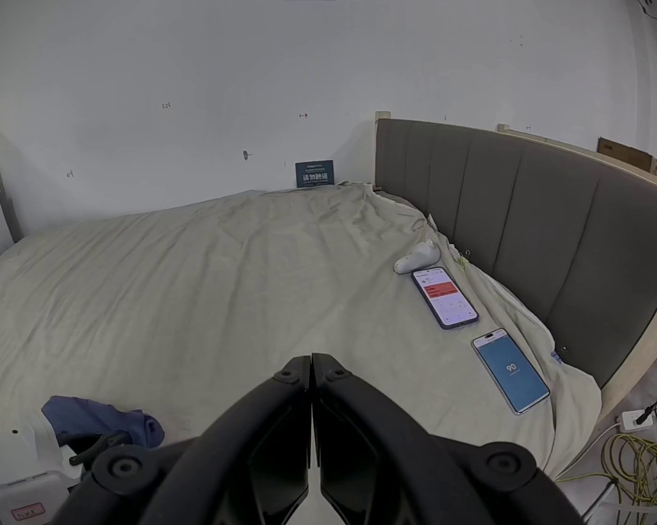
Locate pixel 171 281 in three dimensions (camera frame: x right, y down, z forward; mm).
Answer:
(-368, 50, 556)

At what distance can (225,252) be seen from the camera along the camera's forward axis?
0.667 meters

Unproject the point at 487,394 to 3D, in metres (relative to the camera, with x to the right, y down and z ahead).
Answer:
(0.229, 0.194, 0.312)

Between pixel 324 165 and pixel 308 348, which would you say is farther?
pixel 324 165

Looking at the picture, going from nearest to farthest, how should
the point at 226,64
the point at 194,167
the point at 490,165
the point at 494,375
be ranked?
the point at 494,375 → the point at 490,165 → the point at 226,64 → the point at 194,167

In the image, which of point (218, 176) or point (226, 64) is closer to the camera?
point (226, 64)

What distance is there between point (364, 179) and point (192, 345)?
1098 millimetres

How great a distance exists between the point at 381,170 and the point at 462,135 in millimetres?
531

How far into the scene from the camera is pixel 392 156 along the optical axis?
0.919 meters

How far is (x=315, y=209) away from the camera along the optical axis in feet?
2.941

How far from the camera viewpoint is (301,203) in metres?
0.958

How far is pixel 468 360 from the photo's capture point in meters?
0.369

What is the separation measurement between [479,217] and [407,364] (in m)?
0.355

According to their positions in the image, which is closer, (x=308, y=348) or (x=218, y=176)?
(x=308, y=348)

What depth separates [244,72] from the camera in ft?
2.942

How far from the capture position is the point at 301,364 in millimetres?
99

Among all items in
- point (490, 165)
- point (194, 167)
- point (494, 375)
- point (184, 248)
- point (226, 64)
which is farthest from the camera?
point (194, 167)

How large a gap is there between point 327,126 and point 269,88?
1.029 feet

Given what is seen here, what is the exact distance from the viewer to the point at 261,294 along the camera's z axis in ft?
1.721

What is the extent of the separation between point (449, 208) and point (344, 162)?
0.705 meters

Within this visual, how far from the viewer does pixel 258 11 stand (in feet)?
2.483

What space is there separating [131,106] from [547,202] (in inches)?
57.73

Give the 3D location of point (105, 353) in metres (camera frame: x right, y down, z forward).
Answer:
(-0.407, 0.179, 0.361)
